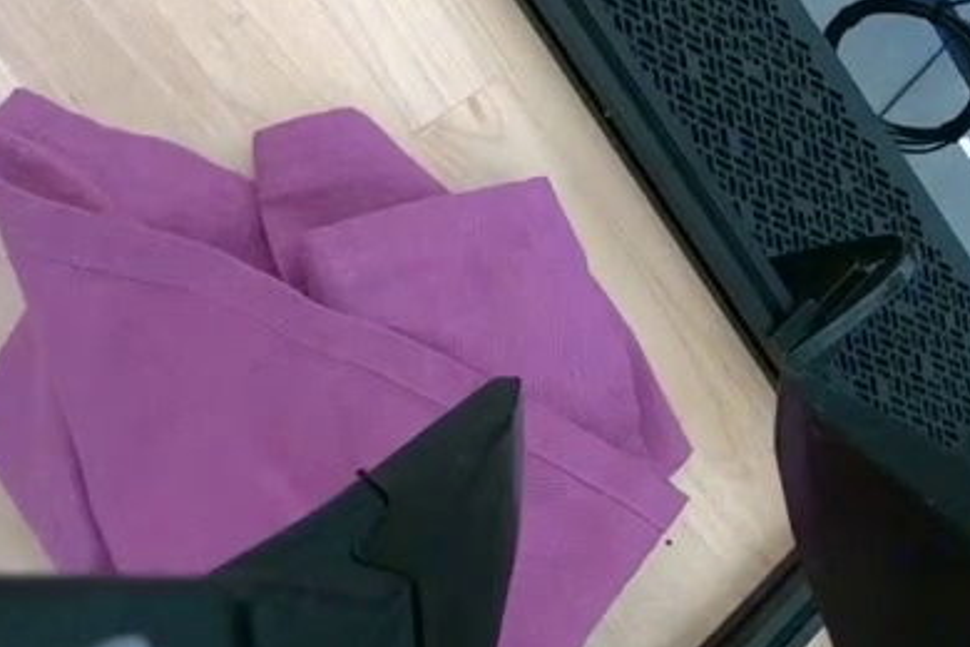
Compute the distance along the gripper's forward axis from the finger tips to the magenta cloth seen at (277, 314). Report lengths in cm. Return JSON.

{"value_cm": 11.9}

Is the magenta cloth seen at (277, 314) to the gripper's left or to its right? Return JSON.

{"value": "left"}

